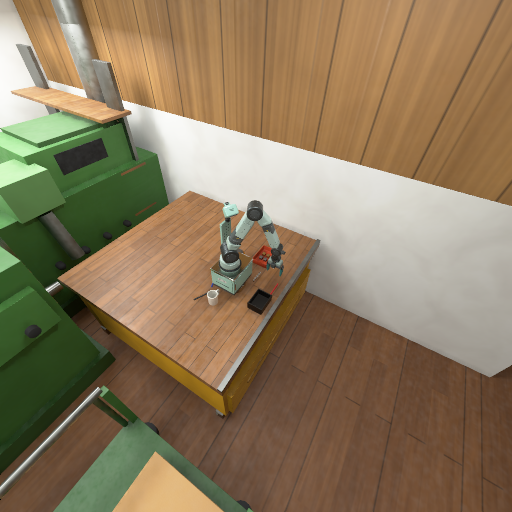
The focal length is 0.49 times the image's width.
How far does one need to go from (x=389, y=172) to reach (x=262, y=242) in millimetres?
1158

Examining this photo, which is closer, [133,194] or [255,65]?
[255,65]

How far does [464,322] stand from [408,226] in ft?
3.40

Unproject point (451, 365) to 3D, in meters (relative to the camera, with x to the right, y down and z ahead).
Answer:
(1.876, 1.051, 2.529)

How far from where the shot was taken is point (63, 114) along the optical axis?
8.344 ft

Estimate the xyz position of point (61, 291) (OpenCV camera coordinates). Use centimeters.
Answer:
(-190.8, 34.8, 258.6)

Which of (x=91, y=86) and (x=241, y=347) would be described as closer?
(x=241, y=347)

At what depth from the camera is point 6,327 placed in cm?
150.2

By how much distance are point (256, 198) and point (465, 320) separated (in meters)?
2.13

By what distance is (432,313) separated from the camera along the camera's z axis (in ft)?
7.75

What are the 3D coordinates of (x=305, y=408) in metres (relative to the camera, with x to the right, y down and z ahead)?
(0.418, 1.287, 2.224)

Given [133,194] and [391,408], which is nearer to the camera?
[391,408]

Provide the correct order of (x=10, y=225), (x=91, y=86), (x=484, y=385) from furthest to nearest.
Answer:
(x=91, y=86) > (x=484, y=385) > (x=10, y=225)

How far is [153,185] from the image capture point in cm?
306.0

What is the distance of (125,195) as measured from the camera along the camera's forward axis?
2.79 meters

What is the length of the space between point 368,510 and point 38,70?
4.86 m

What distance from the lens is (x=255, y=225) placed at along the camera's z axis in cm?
262.4

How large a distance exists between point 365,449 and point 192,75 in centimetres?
329.5

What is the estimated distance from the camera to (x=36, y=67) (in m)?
2.73

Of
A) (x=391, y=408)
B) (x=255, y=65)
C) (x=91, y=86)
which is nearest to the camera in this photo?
(x=255, y=65)

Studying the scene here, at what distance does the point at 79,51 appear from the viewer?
247.3cm

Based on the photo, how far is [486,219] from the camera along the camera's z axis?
1708mm

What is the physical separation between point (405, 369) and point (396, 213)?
1.52 metres
